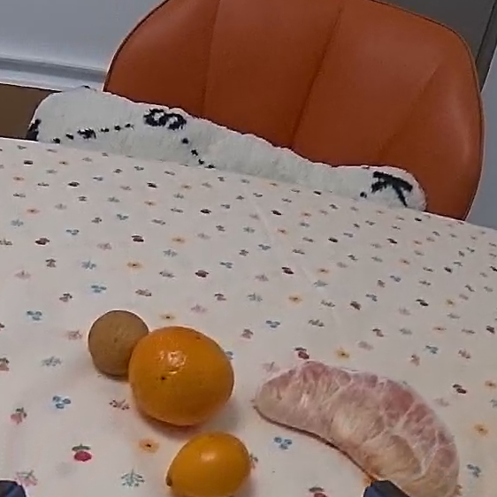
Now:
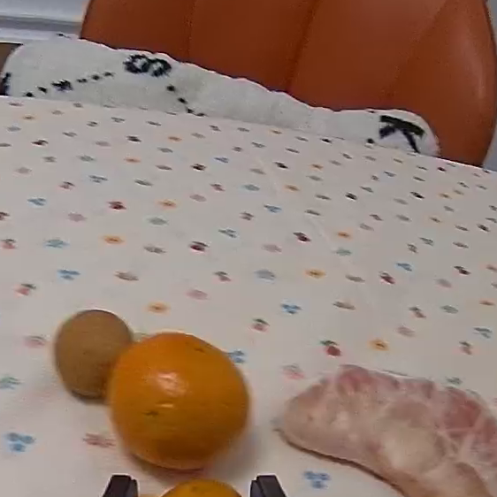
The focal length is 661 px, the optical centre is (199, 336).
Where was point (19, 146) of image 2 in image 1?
[56, 186]
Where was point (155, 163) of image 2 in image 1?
[169, 206]
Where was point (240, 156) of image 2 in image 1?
[241, 203]
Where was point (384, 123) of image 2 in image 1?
[376, 178]
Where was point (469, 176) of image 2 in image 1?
[443, 226]
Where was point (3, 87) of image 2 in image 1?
[34, 132]
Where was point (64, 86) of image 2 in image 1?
[88, 134]
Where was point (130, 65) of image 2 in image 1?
[149, 118]
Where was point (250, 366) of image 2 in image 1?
[236, 362]
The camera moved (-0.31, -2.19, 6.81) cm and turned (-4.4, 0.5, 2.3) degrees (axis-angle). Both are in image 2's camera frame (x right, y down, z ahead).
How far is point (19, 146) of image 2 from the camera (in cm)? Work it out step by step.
Match in image 1: (56, 186)
Lens distortion: too large to triangulate
Depth ≈ 33.8 cm
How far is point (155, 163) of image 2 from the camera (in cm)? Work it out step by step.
Match in image 1: (169, 206)
Lens distortion: small
With the camera's turn undone = (169, 206) rotated by (4.4, -0.5, -2.3) degrees = (156, 154)
Shift in y = 154 - 163 = -9 px, too small to triangulate
Depth ≈ 35.1 cm
